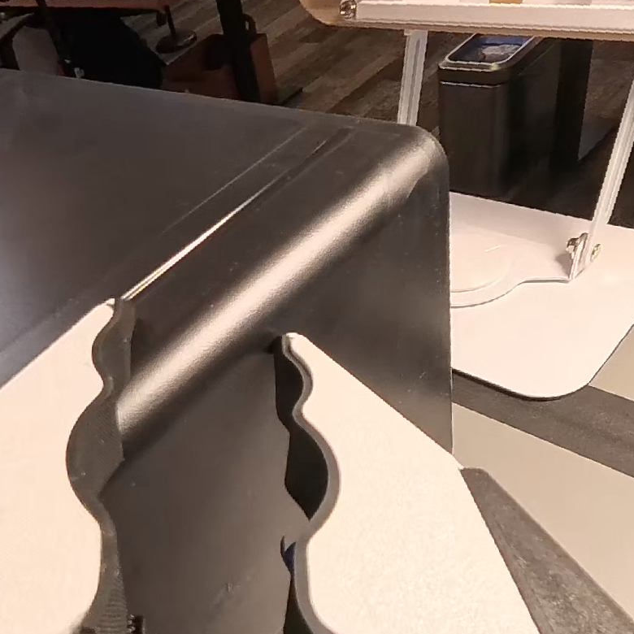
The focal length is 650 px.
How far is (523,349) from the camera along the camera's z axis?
0.418m

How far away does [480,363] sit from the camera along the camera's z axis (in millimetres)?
414

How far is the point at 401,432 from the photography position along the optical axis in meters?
0.104

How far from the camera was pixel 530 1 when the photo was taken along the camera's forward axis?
0.394 metres

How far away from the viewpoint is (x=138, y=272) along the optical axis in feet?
0.549
